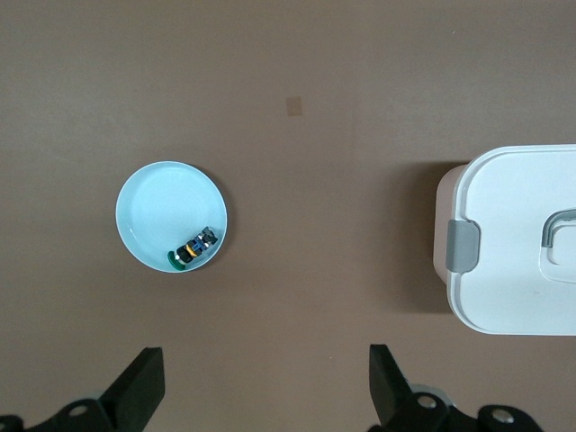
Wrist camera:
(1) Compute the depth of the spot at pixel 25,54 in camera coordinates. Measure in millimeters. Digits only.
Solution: 557
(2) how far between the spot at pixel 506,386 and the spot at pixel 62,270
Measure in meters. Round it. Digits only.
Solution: 0.81
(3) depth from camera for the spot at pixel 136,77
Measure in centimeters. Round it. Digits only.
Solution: 55
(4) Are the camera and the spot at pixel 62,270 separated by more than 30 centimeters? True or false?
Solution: true
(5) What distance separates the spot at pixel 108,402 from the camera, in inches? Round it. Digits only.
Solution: 4
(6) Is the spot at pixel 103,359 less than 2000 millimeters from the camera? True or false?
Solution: true
